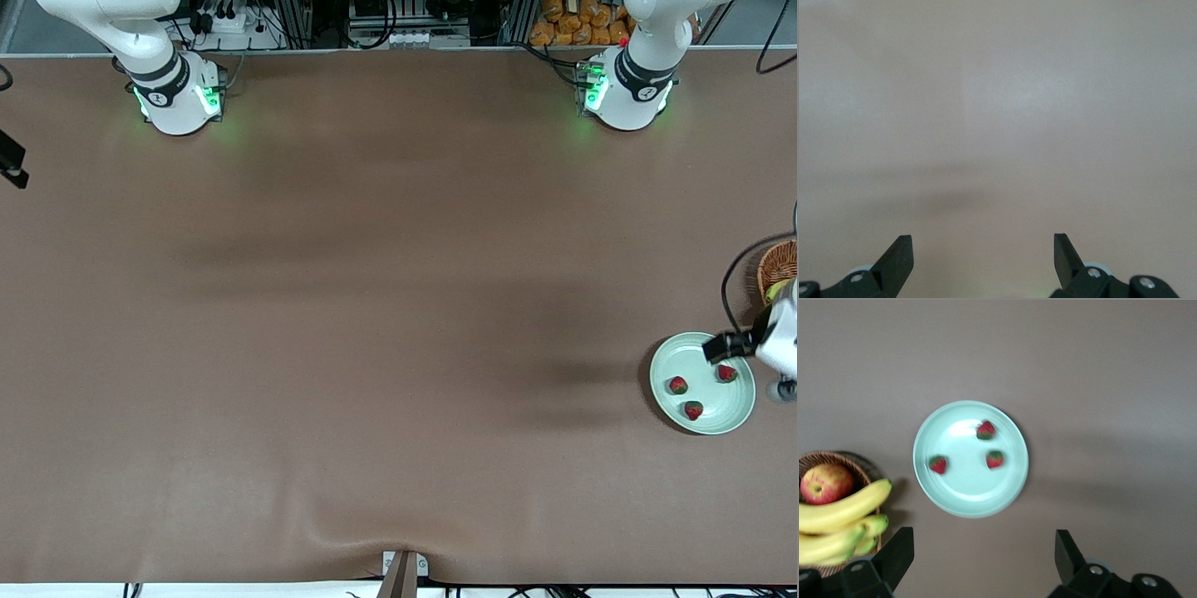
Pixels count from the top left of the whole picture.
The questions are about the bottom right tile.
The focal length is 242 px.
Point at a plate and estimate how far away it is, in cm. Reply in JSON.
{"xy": [968, 479], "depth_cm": 43.4}
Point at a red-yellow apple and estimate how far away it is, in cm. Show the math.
Position in the image: (825, 483)
Endpoints: (823, 463), (832, 502)
Apparent size = sqrt((832 - 823)^2 + (502 - 463)^2) = 40 px
Actual size ≈ 6.7 cm
Depth = focal length * actual size / apparent size = 242 * 6.7 / 40 = 40.5 cm
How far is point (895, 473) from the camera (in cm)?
45.4
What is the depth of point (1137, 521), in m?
0.41
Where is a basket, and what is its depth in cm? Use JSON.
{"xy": [823, 457], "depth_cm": 43.1}
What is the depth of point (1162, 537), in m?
0.41
